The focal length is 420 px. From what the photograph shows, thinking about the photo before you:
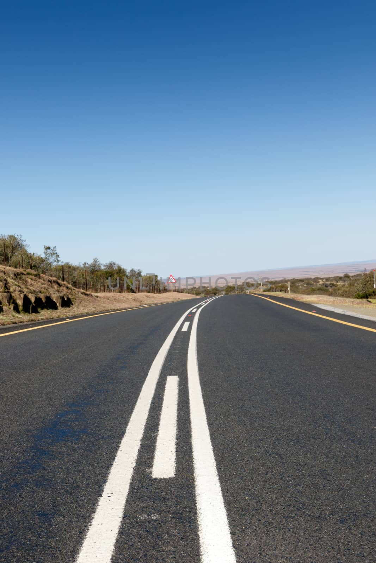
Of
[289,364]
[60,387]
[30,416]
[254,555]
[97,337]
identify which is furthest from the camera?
[97,337]

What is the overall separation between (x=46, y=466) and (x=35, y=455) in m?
0.26

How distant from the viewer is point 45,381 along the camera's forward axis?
5746mm

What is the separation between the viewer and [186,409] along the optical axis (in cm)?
452

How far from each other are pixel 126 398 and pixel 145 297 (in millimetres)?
41539

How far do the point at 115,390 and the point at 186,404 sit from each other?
3.51ft

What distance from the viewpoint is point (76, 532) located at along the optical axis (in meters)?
2.28

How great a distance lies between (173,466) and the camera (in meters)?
3.06

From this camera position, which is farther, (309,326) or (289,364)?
(309,326)

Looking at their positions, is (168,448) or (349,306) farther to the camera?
(349,306)

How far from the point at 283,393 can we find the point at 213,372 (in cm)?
149

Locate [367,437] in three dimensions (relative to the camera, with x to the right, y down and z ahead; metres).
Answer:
(1.55, 1.35, 3.61)

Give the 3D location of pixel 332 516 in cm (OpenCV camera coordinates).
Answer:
(84, 136, 242)

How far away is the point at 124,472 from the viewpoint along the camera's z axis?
2979 mm

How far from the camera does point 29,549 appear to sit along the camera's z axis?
215cm

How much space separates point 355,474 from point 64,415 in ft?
9.24

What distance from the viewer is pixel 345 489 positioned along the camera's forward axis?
8.90ft

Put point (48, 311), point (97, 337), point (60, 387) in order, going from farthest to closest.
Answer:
point (48, 311)
point (97, 337)
point (60, 387)

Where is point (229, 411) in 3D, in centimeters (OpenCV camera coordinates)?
(43, 137, 439)

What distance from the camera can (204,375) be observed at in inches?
241

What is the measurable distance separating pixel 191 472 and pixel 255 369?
3.55 meters

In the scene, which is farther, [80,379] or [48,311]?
[48,311]

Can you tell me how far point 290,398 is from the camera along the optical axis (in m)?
4.80
